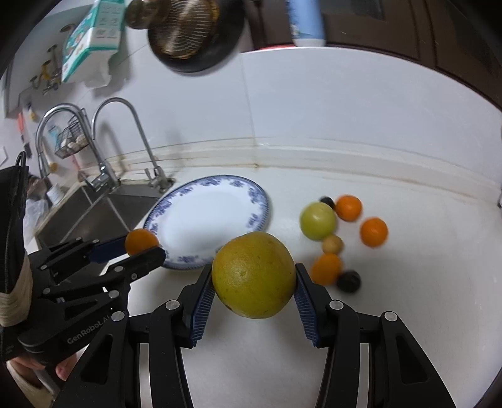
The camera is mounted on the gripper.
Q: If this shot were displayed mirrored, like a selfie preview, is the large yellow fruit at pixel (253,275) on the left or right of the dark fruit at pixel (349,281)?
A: Right.
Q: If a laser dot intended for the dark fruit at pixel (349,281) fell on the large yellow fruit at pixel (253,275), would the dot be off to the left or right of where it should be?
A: Left.
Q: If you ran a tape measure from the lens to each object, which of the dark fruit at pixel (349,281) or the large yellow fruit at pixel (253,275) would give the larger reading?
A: The dark fruit.
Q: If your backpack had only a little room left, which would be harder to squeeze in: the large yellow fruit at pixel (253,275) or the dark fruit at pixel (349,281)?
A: The large yellow fruit.
